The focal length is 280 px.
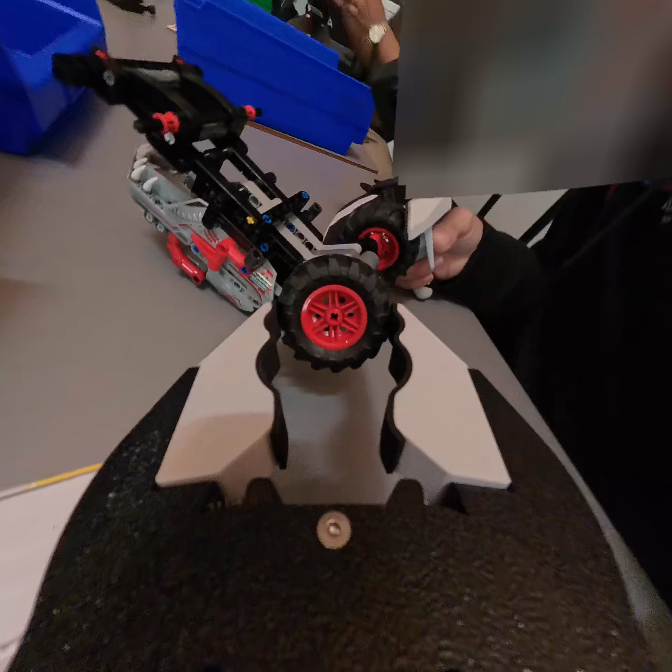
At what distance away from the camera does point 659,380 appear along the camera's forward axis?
20.1cm

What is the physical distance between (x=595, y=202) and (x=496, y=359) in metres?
0.183

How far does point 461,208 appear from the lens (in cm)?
24.2

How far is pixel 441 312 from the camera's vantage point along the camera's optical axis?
0.315 meters

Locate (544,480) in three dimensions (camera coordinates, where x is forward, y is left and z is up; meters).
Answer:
(0.062, -0.046, -0.032)

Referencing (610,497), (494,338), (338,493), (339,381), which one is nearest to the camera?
(338,493)

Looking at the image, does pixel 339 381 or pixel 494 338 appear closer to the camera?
pixel 339 381

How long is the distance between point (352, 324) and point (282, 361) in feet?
0.271

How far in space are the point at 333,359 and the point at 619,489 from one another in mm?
263

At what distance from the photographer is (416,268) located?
26.1 centimetres

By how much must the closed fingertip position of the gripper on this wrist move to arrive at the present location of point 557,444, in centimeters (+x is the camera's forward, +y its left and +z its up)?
(10.4, -20.1, -11.3)

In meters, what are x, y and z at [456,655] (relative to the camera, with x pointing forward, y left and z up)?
(0.038, -0.016, -0.043)

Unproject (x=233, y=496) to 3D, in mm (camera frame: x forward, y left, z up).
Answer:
(65, 24, -37)

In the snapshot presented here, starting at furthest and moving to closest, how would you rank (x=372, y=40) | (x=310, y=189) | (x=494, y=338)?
(x=372, y=40)
(x=310, y=189)
(x=494, y=338)

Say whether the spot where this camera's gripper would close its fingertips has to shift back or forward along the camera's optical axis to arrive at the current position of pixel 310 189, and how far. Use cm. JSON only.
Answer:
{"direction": "forward", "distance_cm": 21.6}

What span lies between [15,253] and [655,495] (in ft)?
1.471

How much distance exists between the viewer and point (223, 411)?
0.078 m

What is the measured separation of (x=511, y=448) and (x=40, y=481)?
17.2 centimetres

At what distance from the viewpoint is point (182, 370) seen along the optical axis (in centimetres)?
16.4

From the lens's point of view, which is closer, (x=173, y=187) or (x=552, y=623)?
(x=552, y=623)

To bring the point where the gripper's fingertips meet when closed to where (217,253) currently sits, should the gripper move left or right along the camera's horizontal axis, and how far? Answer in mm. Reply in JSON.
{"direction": "left", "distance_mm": 69}

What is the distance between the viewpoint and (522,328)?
316 mm

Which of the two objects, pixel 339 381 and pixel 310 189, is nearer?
pixel 339 381

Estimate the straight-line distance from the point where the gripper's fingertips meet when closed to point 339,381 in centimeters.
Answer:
7.0

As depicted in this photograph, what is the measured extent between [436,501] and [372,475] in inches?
4.49

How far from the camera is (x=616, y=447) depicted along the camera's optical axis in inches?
8.73

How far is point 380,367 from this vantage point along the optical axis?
22.8 cm
